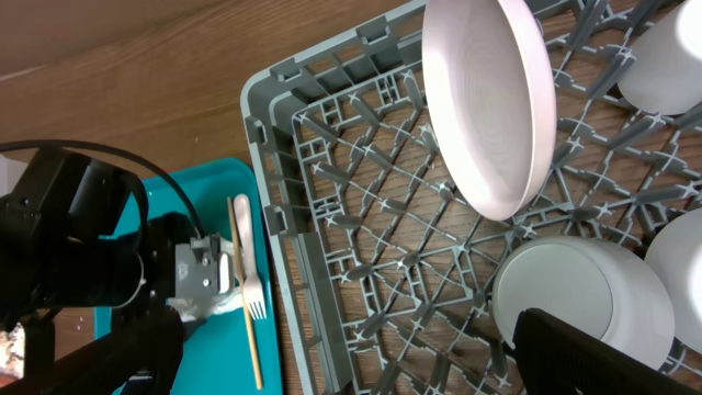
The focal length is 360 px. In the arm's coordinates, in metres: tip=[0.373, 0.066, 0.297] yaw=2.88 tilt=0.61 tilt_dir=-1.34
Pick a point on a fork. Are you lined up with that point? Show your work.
Fork: pixel (255, 300)
Going straight down, the gripper lands at: (437, 257)
Offset right in the image ≈ -0.219 m
Offset up in the image ≈ -0.057 m
Image right, in the arm's axes = (cos(yaw), sin(yaw)) = (cos(2.88), sin(2.88)) = (-0.966, 0.259)
Image up, in the arm's axes = (-sin(yaw), cos(yaw)) = (-0.259, -0.966)
Move = offset right · image right + offset up · image up = -0.219 · (-0.966, 0.259) + (-0.057) · (-0.259, -0.966) = (0.226, -0.002) m
Goal = tip + move = (0.373, 0.066) + (0.226, -0.002) = (0.599, 0.064) m
Distance to move = √(0.226² + (-0.002)²) = 0.226 m
Lined up (within 0.02 m)? 0.226 ≥ 0.02, so no
